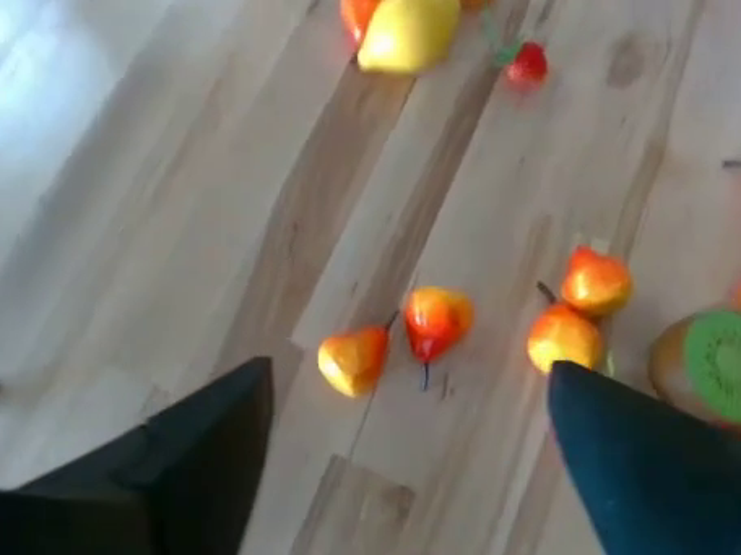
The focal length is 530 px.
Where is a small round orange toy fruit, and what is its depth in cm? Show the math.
Location: (564, 339)
Endpoints: (534, 366), (576, 312)
Apparent span = sqrt((576 - 534)^2 + (366 - 312)^2) = 68 px
Actual span ≈ 3.0 cm
Depth = focal length * actual span / apparent span = 530 * 3.0 / 68 = 23.4 cm
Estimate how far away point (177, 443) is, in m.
0.07
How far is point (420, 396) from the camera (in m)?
0.25
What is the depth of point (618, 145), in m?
0.28
